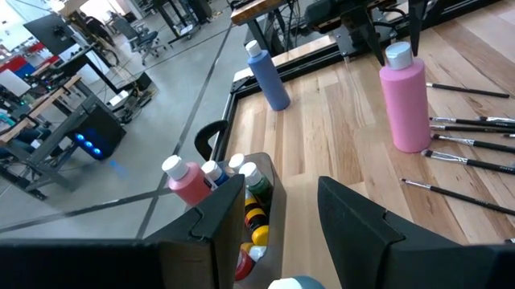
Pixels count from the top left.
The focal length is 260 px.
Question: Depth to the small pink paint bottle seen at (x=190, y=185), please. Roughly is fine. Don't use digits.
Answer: fourteen inches

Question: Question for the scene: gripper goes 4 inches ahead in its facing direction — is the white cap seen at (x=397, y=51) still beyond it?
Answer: yes

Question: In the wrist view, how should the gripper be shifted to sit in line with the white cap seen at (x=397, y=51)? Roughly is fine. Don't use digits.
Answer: right: six inches / up: two inches

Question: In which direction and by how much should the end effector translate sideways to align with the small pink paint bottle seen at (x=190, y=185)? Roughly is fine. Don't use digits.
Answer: left: four inches

